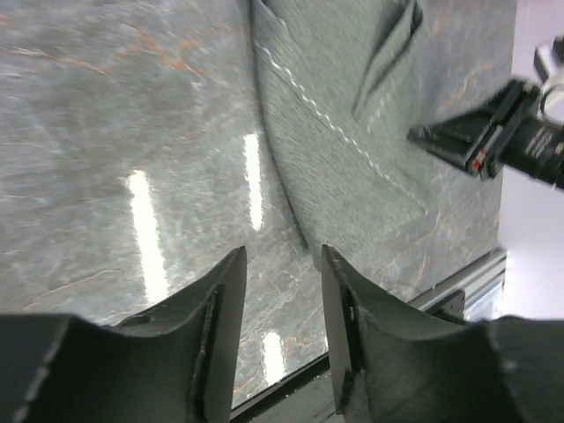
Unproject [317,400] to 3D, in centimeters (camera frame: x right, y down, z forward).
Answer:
(3.5, 21.3, 39.0)

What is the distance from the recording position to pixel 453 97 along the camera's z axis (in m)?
0.493

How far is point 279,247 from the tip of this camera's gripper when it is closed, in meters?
0.176

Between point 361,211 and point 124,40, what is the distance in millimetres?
276

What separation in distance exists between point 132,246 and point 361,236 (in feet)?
0.808

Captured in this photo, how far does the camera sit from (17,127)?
0.626 feet

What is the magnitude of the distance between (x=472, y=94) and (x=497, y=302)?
0.452 meters

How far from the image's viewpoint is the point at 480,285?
25.67 inches

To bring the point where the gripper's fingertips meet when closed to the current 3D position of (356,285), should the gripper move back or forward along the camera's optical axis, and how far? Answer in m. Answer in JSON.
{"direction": "back", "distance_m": 0.050}

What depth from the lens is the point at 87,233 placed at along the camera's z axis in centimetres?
22.0

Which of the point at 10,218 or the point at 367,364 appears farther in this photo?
the point at 10,218

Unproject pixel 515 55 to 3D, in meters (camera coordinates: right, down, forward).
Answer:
(0.414, -0.283, 0.616)

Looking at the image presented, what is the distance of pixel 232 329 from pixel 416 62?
0.425m

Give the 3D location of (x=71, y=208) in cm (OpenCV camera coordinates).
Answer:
(-13.4, -0.3, 21.3)

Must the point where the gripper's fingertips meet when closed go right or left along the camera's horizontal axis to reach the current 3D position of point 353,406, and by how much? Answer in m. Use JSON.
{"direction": "right", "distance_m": 0.017}

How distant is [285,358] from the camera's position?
350mm

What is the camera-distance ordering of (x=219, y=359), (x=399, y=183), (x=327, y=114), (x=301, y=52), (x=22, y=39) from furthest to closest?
(x=399, y=183) > (x=327, y=114) > (x=301, y=52) > (x=22, y=39) > (x=219, y=359)

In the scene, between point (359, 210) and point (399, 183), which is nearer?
point (359, 210)

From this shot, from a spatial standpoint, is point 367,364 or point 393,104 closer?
point 367,364

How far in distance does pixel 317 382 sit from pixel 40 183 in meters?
0.331

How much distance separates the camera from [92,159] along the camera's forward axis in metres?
0.216

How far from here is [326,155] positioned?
1.135ft

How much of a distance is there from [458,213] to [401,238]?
0.533 feet

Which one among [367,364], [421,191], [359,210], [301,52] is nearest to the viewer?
[367,364]

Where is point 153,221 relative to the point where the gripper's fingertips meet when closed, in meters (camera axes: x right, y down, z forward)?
(-0.094, -0.012, 0.097)

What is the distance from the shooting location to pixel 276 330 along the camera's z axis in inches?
13.25

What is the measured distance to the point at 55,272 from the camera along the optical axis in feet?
0.696
